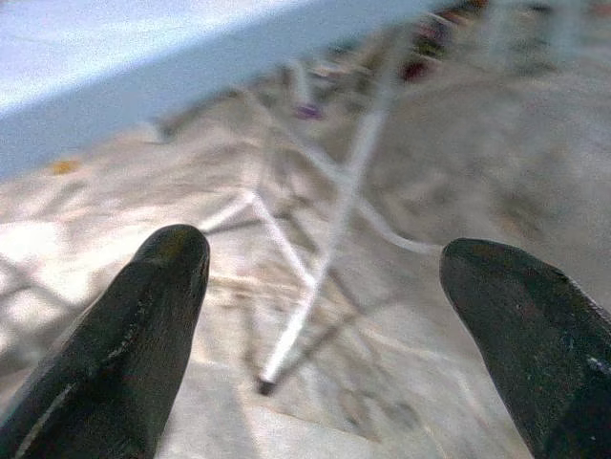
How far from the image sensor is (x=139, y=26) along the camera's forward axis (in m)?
0.302

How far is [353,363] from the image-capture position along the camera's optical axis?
0.842 m

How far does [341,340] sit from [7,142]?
75.0 centimetres

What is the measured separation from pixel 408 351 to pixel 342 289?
0.716ft

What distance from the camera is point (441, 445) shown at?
2.367 feet

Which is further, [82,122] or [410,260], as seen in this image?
[410,260]

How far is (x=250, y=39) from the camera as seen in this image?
277mm

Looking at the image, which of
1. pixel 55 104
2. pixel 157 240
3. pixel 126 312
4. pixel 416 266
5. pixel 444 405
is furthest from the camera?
pixel 416 266

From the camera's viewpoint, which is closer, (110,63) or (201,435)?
(110,63)

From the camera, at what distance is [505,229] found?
39.58 inches

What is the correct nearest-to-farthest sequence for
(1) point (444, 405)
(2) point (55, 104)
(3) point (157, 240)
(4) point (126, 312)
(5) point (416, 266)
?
(4) point (126, 312) < (3) point (157, 240) < (2) point (55, 104) < (1) point (444, 405) < (5) point (416, 266)

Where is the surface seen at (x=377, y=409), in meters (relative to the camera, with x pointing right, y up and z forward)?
(0.138, -0.363, 0.778)

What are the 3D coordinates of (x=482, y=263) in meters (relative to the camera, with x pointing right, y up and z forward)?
(0.039, -0.008, 0.086)

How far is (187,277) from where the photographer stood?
0.270ft

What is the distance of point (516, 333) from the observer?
0.242 feet

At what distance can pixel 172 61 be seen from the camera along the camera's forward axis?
0.263m

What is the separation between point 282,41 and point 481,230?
882 mm

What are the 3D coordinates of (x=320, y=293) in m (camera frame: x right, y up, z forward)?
(0.029, -0.161, 0.978)

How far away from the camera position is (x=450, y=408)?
759 mm

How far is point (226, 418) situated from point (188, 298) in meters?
0.835

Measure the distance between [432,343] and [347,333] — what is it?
0.187 m

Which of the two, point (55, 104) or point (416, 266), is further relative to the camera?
point (416, 266)

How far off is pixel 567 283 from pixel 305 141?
0.583 m
